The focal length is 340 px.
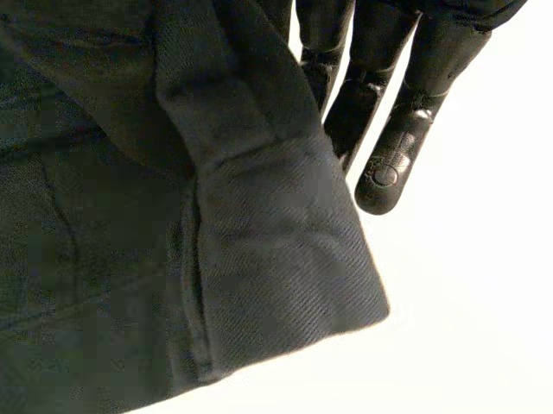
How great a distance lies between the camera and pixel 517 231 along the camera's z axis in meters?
0.53

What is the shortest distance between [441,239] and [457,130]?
207 millimetres

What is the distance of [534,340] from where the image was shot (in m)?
0.47

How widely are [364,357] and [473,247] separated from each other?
0.24m

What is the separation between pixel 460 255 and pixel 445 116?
9.99 inches

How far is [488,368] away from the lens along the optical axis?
0.47 metres

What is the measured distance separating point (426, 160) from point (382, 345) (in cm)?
31.0

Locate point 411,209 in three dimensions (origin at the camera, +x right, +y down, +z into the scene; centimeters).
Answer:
(22.3, 0.8, 54.8)

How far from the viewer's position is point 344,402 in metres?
0.46

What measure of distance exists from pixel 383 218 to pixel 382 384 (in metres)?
0.24

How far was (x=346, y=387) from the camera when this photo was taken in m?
0.46

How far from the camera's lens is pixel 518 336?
47.7cm

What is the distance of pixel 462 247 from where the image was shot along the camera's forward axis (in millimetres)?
524

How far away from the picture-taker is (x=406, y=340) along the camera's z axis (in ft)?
1.58

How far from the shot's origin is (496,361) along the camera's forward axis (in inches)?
18.39

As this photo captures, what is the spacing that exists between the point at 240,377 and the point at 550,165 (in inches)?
23.80

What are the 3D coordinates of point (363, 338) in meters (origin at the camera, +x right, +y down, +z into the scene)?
(0.128, 0.192, 0.484)

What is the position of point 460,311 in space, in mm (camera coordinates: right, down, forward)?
(271, 157, 491)
